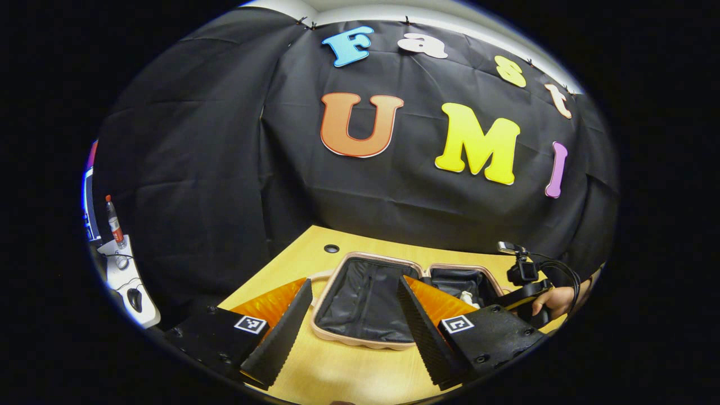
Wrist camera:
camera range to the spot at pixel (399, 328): 25.5 cm
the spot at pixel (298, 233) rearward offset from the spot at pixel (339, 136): 14.2 cm
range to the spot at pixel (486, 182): 54.0 cm
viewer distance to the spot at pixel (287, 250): 52.4 cm
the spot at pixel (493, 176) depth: 52.7 cm
